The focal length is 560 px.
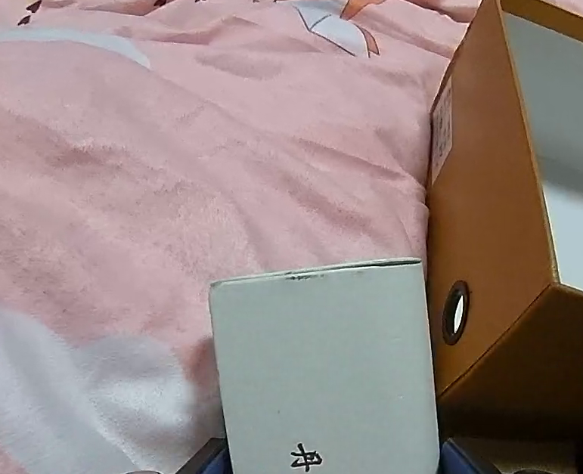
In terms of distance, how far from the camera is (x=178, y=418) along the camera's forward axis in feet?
0.50

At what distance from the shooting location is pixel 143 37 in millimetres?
347

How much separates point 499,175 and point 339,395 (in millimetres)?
126

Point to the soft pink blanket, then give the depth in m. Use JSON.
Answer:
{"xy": [75, 152], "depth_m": 0.189}

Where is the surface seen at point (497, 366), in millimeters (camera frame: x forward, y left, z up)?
(188, -74, -45)

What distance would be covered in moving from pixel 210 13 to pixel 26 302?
0.963ft

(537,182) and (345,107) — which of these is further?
(345,107)

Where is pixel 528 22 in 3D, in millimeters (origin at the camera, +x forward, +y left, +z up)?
(297, -135, 132)

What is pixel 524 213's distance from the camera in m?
0.18

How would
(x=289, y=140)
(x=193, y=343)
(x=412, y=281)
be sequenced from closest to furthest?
1. (x=412, y=281)
2. (x=193, y=343)
3. (x=289, y=140)

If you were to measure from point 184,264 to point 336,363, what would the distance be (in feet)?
0.25

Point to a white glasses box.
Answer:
(332,416)

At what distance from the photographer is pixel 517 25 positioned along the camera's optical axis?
0.30 metres

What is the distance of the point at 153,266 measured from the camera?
6.97 inches

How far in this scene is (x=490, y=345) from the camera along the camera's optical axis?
18.3cm

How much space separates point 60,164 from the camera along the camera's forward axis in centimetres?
18.5

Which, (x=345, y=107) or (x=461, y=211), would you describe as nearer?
(x=461, y=211)

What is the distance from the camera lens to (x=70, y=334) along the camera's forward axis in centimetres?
14.8

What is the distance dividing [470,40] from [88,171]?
22.0cm
